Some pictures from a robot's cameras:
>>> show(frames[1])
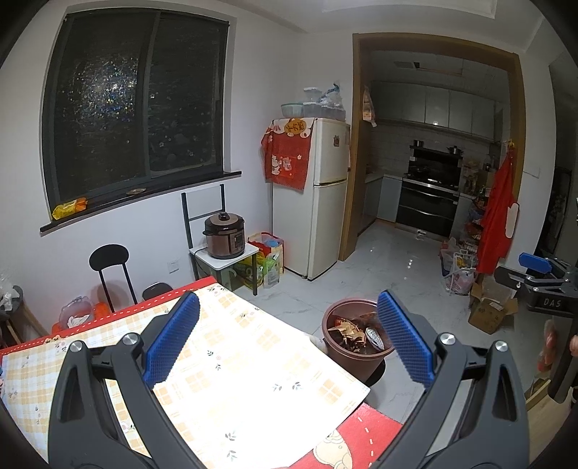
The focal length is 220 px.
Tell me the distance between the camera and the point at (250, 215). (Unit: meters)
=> 2.02 meters
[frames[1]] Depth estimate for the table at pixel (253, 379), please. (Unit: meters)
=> 0.42 meters
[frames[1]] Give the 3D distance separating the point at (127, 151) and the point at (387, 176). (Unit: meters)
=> 3.20 meters
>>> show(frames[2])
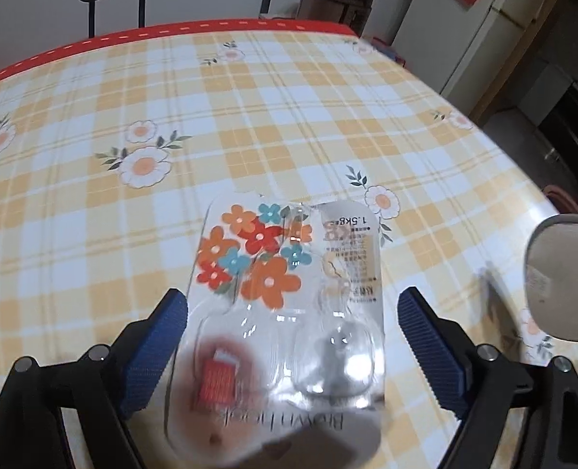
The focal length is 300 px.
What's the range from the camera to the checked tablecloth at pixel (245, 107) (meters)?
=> 0.24 meters
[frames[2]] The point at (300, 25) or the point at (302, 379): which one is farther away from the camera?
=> the point at (300, 25)
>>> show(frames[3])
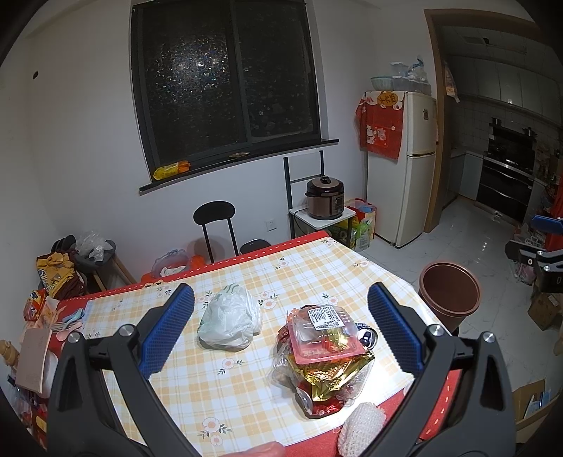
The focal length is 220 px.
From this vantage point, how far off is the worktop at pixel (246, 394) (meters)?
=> 0.36 meters
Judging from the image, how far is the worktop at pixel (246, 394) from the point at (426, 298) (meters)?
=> 0.57 meters
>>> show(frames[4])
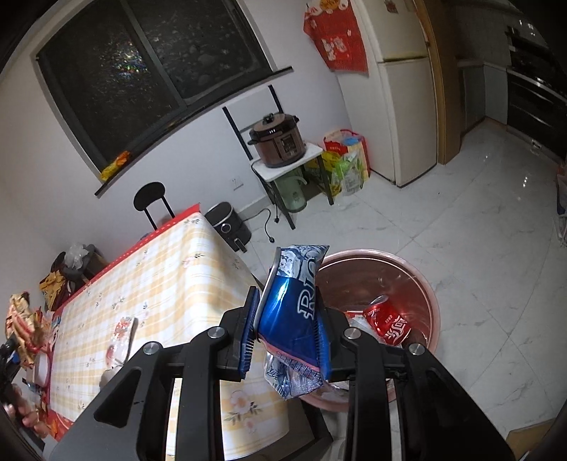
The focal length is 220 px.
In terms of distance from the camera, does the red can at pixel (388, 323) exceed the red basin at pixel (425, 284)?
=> yes
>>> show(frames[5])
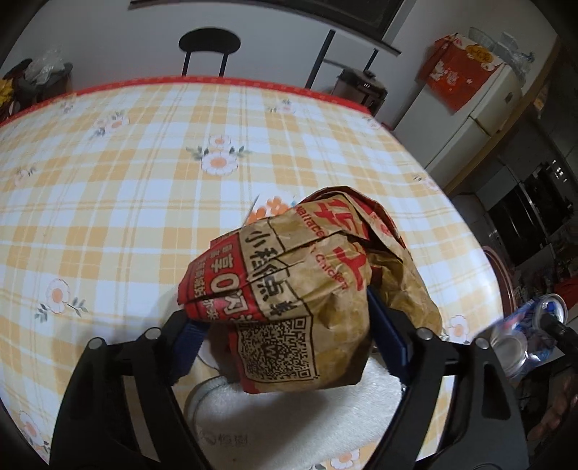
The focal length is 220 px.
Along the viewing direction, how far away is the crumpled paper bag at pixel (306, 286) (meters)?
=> 0.08 meters
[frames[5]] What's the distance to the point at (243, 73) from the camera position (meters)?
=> 0.99 meters
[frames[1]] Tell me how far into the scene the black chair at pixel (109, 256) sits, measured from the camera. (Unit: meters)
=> 0.87 meters
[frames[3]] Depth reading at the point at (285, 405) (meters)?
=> 0.33 meters
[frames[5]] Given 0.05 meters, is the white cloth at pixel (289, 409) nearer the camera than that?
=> no
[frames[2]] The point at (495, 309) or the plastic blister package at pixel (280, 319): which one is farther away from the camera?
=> the point at (495, 309)
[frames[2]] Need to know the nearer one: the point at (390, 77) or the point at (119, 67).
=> the point at (119, 67)
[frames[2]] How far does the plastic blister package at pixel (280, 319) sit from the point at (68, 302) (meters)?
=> 0.13 meters
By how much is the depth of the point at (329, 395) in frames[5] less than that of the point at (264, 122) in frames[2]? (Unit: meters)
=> 0.12 meters
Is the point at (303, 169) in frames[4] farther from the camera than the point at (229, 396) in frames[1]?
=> yes
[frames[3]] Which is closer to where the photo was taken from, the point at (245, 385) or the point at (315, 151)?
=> the point at (245, 385)
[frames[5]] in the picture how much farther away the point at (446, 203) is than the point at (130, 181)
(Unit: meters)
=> 0.11 meters
